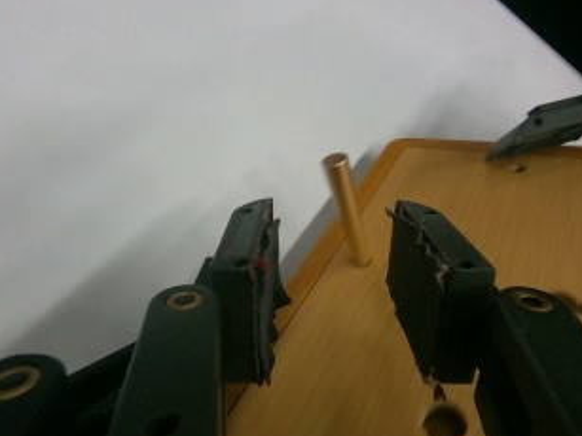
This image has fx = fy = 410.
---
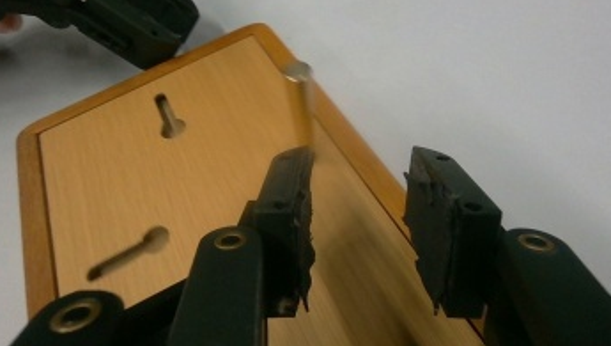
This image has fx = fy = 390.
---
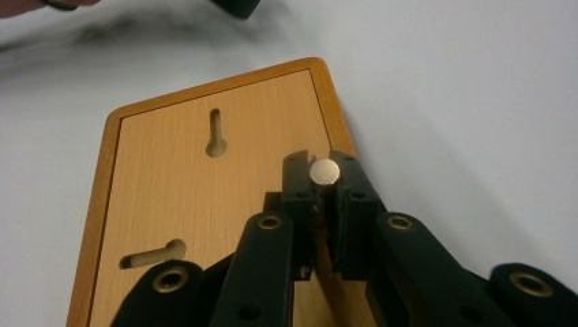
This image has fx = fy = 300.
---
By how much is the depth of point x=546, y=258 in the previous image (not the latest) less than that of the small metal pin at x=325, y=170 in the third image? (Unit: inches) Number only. 1.1
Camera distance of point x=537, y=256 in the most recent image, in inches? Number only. 5.0
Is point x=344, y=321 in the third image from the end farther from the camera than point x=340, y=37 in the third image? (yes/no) No.
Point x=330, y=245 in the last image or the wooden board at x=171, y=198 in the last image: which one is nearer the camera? point x=330, y=245 in the last image
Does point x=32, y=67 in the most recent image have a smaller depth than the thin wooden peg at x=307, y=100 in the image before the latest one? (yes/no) No.
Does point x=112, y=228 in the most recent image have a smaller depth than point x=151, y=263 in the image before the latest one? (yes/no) Yes.
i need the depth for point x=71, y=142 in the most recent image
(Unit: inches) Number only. 7.3
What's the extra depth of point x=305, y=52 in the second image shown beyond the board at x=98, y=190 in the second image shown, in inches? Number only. 2.2
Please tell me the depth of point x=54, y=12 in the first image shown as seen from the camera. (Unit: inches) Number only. 6.6
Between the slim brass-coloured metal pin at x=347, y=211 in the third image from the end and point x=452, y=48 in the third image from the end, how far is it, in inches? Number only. 9.7
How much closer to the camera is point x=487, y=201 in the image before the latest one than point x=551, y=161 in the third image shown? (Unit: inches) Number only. 3.2
